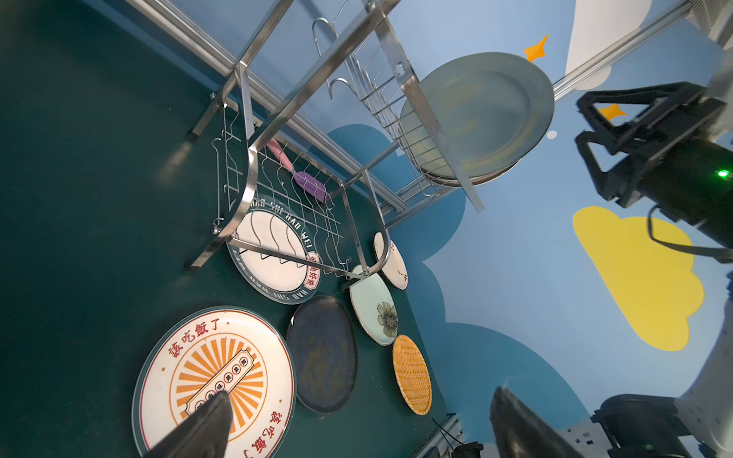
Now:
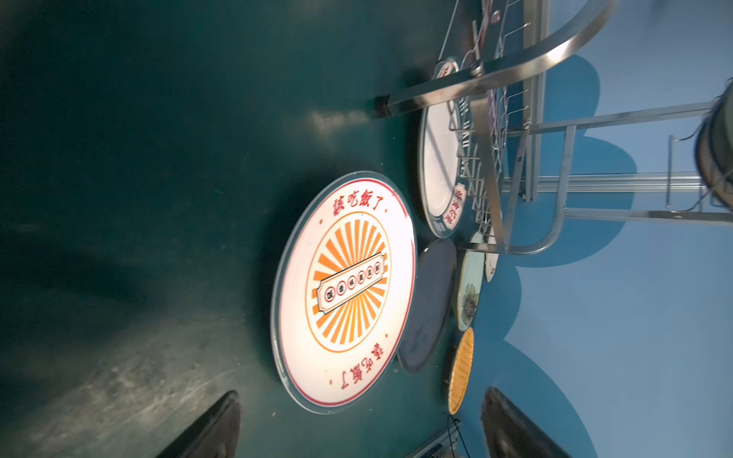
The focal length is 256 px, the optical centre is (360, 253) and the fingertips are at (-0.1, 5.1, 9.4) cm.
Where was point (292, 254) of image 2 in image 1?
[141, 404]
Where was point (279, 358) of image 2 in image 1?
out of view
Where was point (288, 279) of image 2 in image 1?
[146, 422]
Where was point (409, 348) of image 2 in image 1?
[322, 394]
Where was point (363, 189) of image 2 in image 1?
[193, 326]
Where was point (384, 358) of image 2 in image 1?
[284, 418]
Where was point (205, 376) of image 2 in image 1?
out of view
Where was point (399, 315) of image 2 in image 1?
[285, 380]
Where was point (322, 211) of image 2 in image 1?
[158, 363]
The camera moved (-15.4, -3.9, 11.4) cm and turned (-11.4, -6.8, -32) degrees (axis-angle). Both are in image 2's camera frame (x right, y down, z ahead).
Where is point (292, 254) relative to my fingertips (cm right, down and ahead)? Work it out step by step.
Same point in image 1: (141, 404)
Lens distortion: small
With the camera's turn undone = (141, 404) rotated by (11.4, 6.8, 32) degrees = (170, 225)
Shift in x = 170 - 292 = -122 px
Pixels from centre = 170 - 360 = -190 px
Depth = (focal length * move right - pixels from centre * move ahead) / shift = (256 * (-15.4) - (-190) * 11.4) / (-122) = (-3942.4 - (-2166)) / (-122) = -1776.4 / (-122) = 14.6 cm
Right of the camera = (x - centre x) * depth / focal length = (292 - 360) * 14.6 / 256 = -3.9 cm
Down from the camera = (y - centre y) * depth / focal length = (254 - 253) * 14.6 / 256 = 0.1 cm
Offset = (right, down, depth) - fingertips = (-3.9, 0.1, 14.6) - (-0.1, 5.1, 9.4) = (-3.8, -5.0, 5.2) cm
Between the fingers? no
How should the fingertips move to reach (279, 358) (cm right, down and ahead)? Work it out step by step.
Same point in image 1: out of view, so can't triangulate
Depth: about 15.3 cm
Right of the camera: about -4.8 cm
Down from the camera: about 5.8 cm
Offset = (right, down, depth) - fingertips = (-4.8, 5.8, 15.3) - (-0.1, 5.1, 9.4) = (-4.7, 0.7, 5.9) cm
Between the fingers? no
